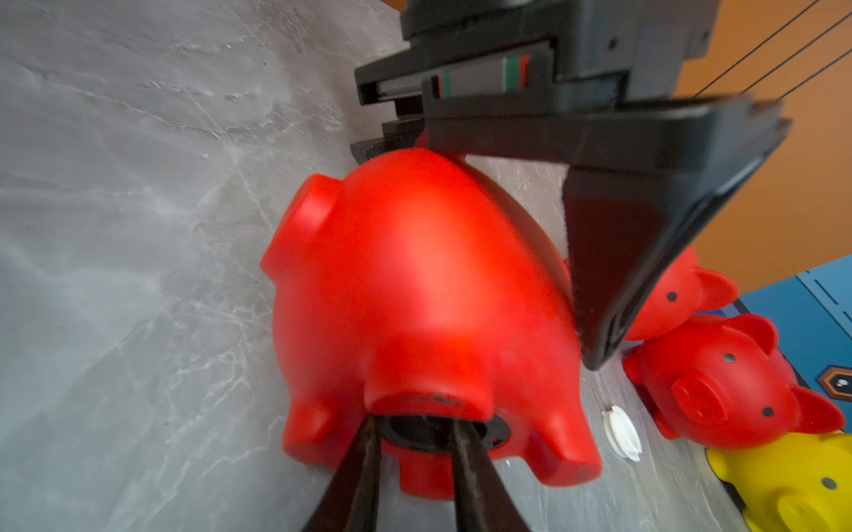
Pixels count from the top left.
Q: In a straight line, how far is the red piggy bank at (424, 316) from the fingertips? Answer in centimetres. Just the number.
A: 4.2
